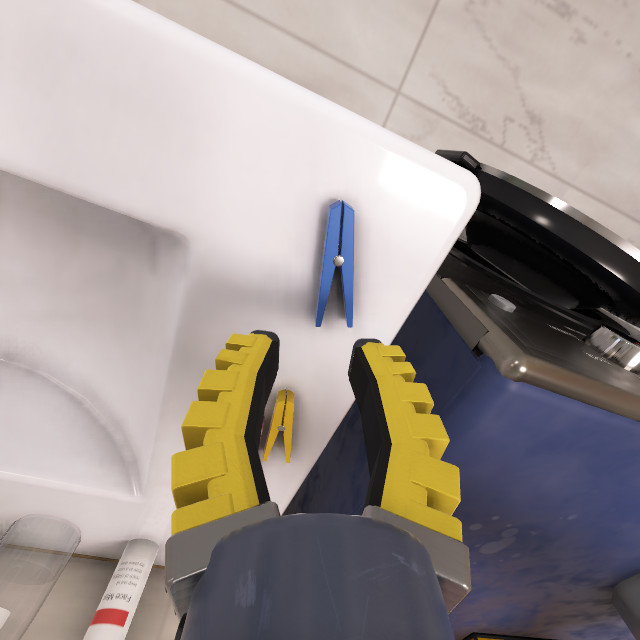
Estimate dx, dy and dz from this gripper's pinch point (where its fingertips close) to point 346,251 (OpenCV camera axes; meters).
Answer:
(0.015, -0.056, 0.027)

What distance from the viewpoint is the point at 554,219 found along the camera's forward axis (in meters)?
0.379

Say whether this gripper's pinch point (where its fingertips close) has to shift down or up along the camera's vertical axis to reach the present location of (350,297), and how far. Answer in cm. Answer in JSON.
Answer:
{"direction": "up", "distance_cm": 3.5}

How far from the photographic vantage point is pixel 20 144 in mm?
132

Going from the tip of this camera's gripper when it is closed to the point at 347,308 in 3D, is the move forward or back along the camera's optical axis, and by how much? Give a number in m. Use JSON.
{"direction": "forward", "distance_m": 0.043}

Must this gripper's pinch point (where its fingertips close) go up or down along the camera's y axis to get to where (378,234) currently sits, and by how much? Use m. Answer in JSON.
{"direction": "up", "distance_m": 0.067}

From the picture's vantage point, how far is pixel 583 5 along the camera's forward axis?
29.13 inches

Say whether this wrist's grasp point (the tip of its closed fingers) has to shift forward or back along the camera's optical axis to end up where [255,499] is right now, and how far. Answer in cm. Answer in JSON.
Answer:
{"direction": "back", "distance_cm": 5.1}

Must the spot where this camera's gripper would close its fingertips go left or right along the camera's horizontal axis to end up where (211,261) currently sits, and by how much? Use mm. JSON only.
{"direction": "left", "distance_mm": 55}

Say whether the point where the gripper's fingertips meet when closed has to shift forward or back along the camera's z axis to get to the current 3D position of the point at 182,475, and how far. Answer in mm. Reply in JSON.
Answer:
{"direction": "back", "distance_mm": 50}

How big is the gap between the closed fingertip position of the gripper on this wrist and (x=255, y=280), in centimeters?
7.2

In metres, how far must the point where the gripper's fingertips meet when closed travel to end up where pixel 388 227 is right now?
0.085

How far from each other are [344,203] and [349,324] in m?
0.064

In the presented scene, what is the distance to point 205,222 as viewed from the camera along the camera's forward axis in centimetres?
15.0

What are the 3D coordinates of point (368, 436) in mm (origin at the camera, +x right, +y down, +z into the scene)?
(16, 39, 103)

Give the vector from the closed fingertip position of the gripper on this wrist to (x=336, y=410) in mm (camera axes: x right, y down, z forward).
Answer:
(14, 42, 99)

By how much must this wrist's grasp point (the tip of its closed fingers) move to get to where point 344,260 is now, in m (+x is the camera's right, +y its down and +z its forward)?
(0.014, -0.052, 0.029)

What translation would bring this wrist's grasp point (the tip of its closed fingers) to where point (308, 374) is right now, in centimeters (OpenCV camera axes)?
(-0.6, 1.3, 8.1)
